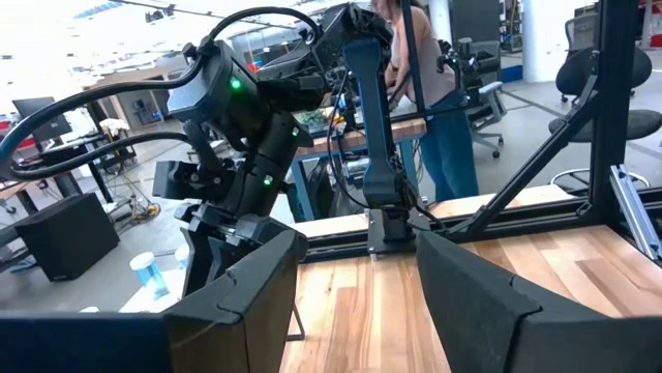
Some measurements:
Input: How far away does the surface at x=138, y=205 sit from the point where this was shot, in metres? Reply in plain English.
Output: That's 3.86 m.
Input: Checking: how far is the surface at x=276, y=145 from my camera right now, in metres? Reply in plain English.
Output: 0.30 m, roughly.
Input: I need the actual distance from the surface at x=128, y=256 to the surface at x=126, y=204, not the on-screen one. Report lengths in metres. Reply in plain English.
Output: About 1.33 m.
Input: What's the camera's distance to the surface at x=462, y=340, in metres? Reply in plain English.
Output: 0.08 m, roughly.
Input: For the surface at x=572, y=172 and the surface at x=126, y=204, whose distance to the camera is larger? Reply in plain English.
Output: The surface at x=126, y=204 is deeper.
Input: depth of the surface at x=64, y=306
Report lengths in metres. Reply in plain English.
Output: 2.31 m from the camera.
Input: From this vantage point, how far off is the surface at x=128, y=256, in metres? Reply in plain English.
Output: Looks like 2.82 m.
